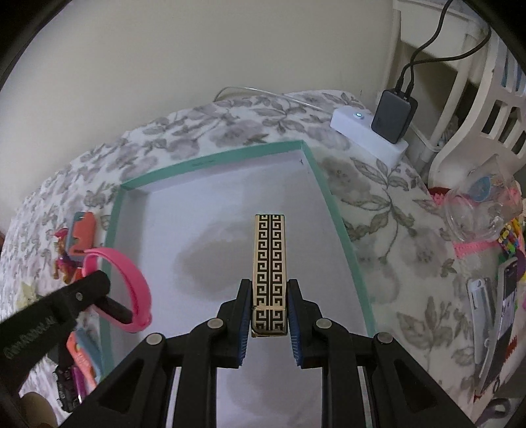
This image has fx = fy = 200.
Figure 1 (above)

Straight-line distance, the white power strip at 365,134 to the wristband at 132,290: 30.2 cm.
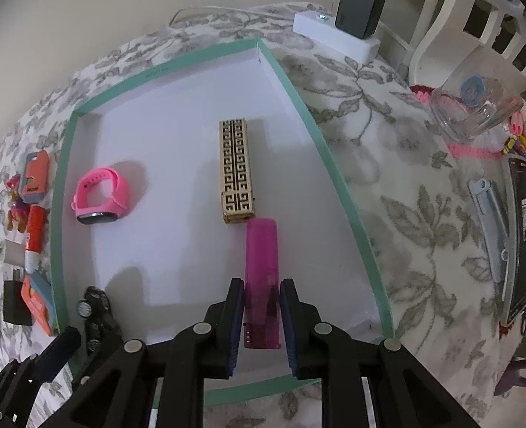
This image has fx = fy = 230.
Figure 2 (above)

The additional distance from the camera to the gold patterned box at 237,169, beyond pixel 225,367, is 9.2 cm.
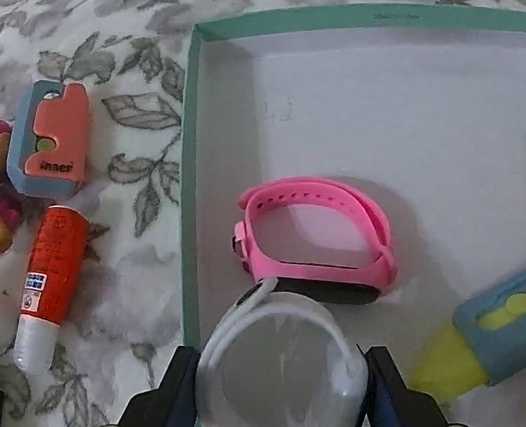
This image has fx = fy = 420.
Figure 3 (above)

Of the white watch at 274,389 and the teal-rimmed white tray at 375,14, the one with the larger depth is the teal-rimmed white tray.
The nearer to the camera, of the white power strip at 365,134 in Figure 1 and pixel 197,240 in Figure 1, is pixel 197,240 in Figure 1.
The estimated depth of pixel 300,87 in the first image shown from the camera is 34.9 cm.
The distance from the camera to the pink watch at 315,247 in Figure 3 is 17.1 cm.
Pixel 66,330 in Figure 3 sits 16.8 cm from the camera.
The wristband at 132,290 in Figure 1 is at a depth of 9.8 cm.
